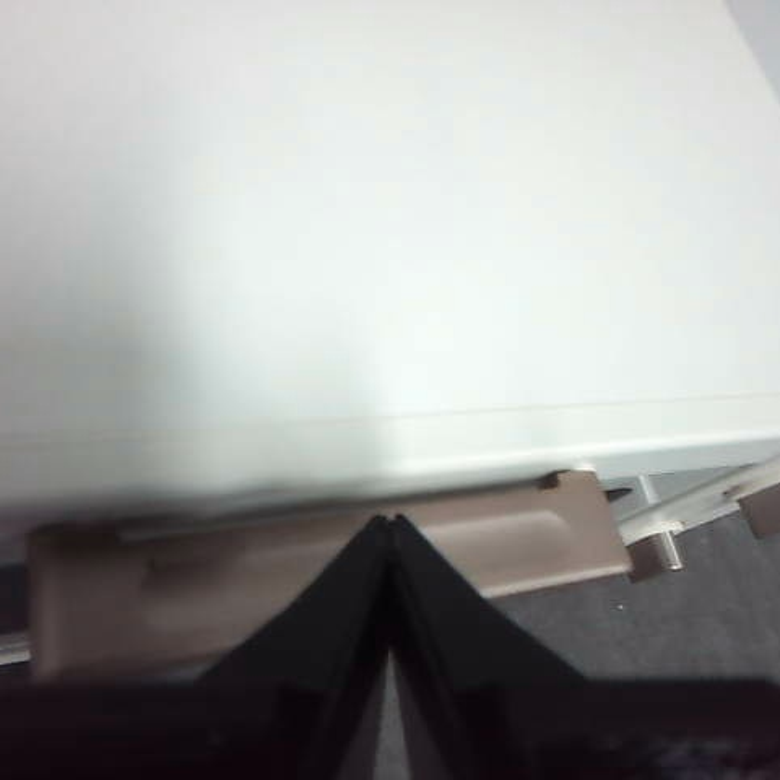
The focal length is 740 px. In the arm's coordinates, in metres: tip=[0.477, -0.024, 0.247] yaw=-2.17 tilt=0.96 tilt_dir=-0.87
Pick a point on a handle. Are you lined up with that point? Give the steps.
Handle: at (233, 584)
Going straight down, the gripper lands at: (346, 608)
Error right in the image ≈ -0.021 m
Error up in the image ≈ 0.005 m
Image right, in the arm's axes = (cos(yaw), sin(yaw)) = (cos(-2.17), sin(-2.17)) = (-0.564, -0.826)
Image up, in the arm's axes = (-sin(yaw), cos(yaw)) = (0.826, -0.564)
Move = error right · image right + error up · image up = -0.021 · (-0.564, -0.826) + 0.005 · (0.826, -0.564) = (0.016, 0.015) m
New position = tip + move = (0.477, -0.024) + (0.016, 0.015) = (0.493, -0.009) m
Distance to move = √(0.016² + 0.015²) = 0.022 m
Lined up (within 0.02 m)? 0.022 ≥ 0.02, so no
